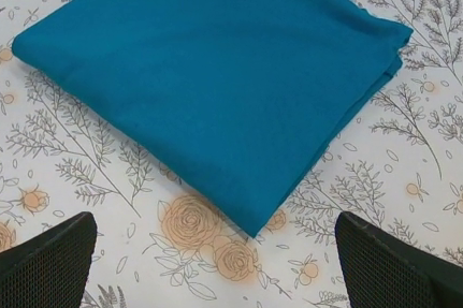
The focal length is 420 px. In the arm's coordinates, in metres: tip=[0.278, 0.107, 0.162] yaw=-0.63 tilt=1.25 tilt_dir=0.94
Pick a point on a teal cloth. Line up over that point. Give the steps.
Teal cloth: at (223, 58)
Spot straight below the gripper: (217, 276)
Offset right in the picture: about 0.005 m
Offset up in the picture: about 0.156 m
Picture right, in the arm's axes = (cos(yaw), sin(yaw)) = (cos(-0.63), sin(-0.63)) = (0.808, -0.589)
Picture up, in the arm's axes = (-sin(yaw), cos(yaw)) = (0.589, 0.808)
Move = offset right * picture right + offset up * picture up = 0.005 * (0.808, -0.589) + 0.156 * (0.589, 0.808) = (0.096, 0.123) m
New position = tip + move = (0.278, 0.107) + (0.096, 0.123) = (0.374, 0.230) m
Distance to move = sqrt(0.096^2 + 0.123^2) = 0.156 m
Lined up before the move (within 0.02 m)? 0.156 >= 0.02, so no
